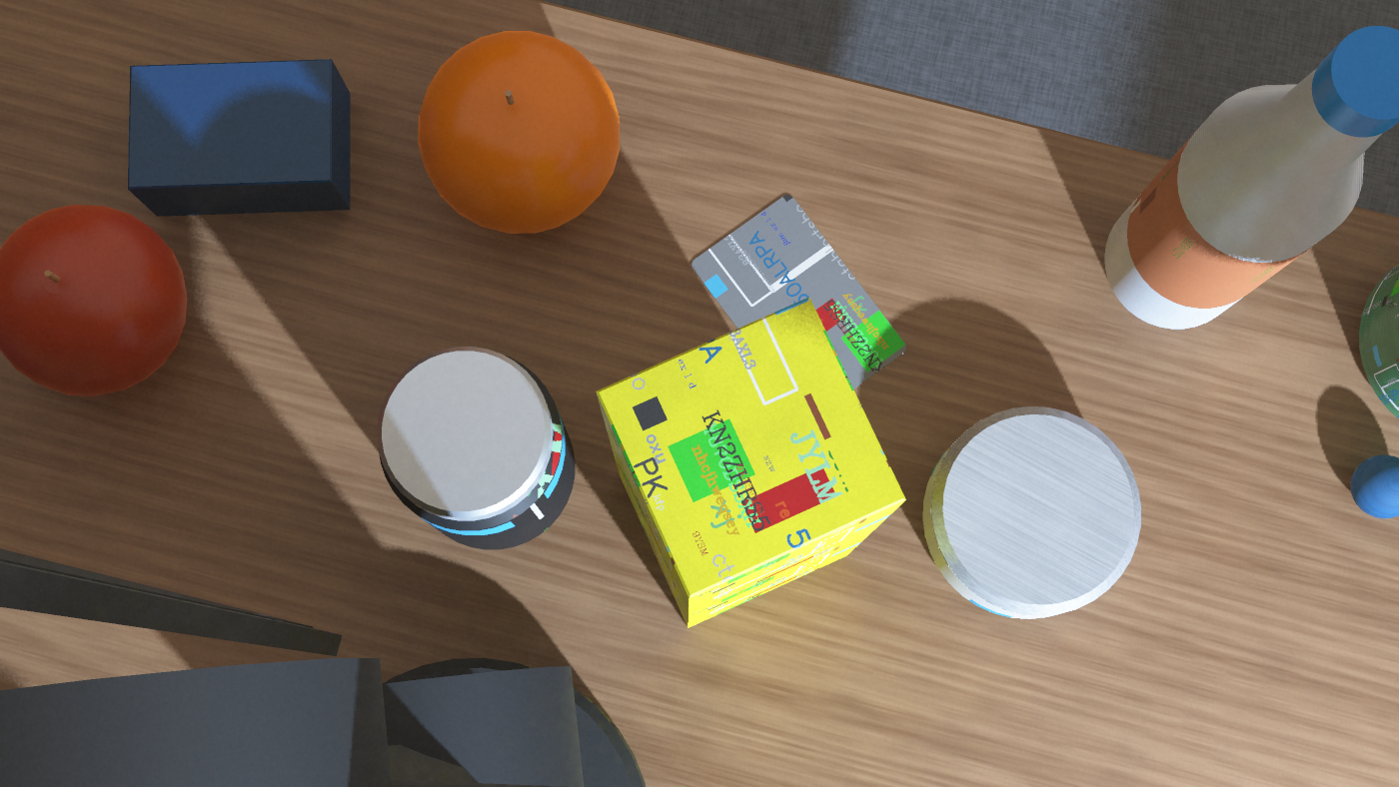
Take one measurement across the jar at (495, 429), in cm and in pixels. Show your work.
Real size: about 6.5 cm
Opposite edges: (413, 512), (542, 383)
Apparent size = sqrt((542 - 413)^2 + (512 - 383)^2) = 182 px
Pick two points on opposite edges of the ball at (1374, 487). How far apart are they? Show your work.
Real size: about 2.5 cm
Opposite edges: (1374, 456), (1374, 516)
Apparent size = 516 - 456 = 60 px
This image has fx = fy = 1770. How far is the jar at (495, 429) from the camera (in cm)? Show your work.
Distance from the camera = focal length * real size / apparent size = 1770 * 6.5 / 182 = 63.2 cm
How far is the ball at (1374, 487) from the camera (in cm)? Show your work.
Distance from the camera = focal length * real size / apparent size = 1770 * 2.5 / 60 = 73.8 cm
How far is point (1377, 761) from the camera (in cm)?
72.8
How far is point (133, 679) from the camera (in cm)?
31.7
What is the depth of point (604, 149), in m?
0.714
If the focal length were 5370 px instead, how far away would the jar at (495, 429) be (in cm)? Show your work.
Distance from the camera = focal length * real size / apparent size = 5370 * 6.5 / 182 = 191.8 cm
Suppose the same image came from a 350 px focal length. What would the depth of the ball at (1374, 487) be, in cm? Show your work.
Distance from the camera = focal length * real size / apparent size = 350 * 2.5 / 60 = 14.6 cm
